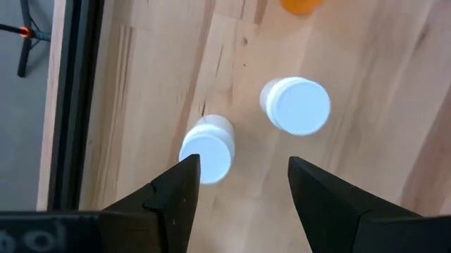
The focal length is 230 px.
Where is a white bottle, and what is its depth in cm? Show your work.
Position in the image: (294, 100)
Opposite edges: (284, 130), (305, 78)
Size in pixels = √((305 − 284)² + (130 − 78)²) = 56 px
True size ≈ 3.4 cm
Distance from the camera = focal length × true size ÷ size in pixels = 230 × 3.4 ÷ 56 = 14.0 cm
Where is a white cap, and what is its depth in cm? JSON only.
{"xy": [208, 141], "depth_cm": 14.7}
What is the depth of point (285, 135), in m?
0.22
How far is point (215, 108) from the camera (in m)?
0.21
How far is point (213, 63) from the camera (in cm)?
20.6
